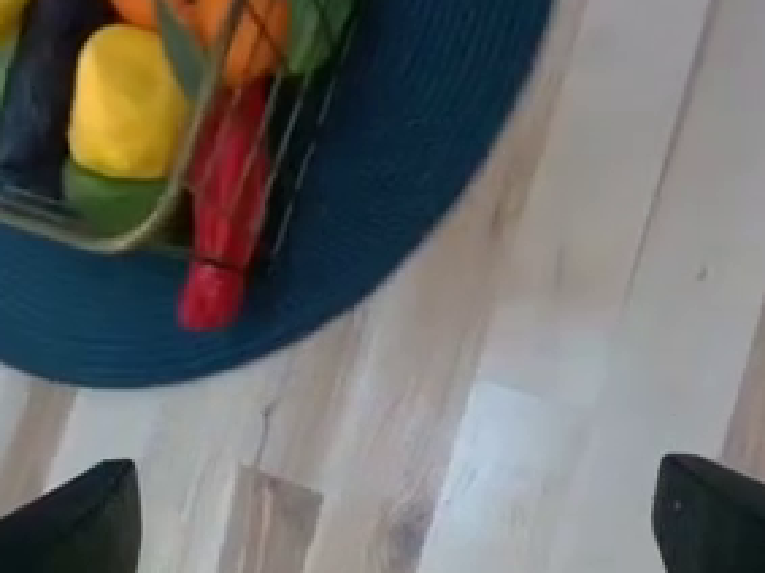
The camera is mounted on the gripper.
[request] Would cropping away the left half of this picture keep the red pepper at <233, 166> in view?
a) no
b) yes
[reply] a
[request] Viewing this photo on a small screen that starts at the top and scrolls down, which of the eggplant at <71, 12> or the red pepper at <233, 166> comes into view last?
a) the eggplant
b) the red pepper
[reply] b
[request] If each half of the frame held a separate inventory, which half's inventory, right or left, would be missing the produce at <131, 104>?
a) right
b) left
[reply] a
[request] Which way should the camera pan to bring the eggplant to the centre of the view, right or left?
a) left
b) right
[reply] a
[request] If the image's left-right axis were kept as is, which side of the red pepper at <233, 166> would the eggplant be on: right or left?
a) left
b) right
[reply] a
